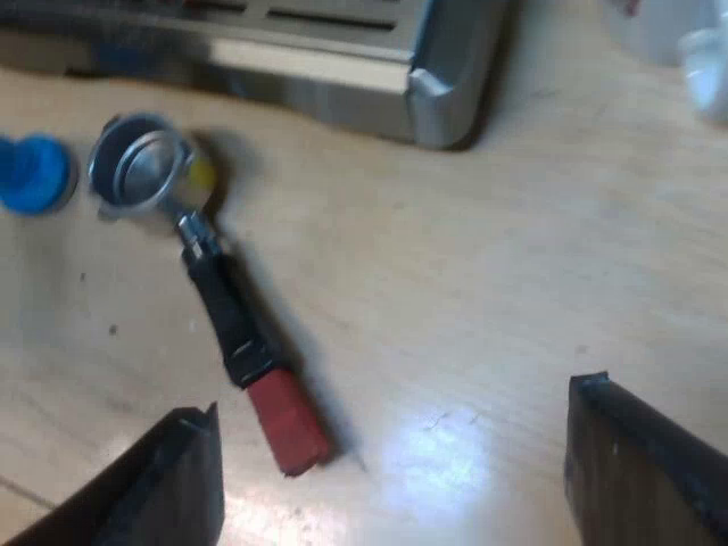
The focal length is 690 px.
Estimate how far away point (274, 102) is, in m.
0.391
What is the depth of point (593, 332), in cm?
31.7
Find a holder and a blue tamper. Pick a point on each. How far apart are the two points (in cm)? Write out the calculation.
Holder: at (137, 167), depth ~ 38.3 cm
Blue tamper: at (31, 172), depth ~ 39.9 cm
Offset in the image plane ~ 6.5 cm
Depth offset = 39.9 - 38.3 = 1.6 cm
Straight-line distance = sqrt(offset in the image plane**2 + depth offset**2) = sqrt(6.5**2 + 1.6**2) = 6.7 cm
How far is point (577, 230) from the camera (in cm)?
33.0
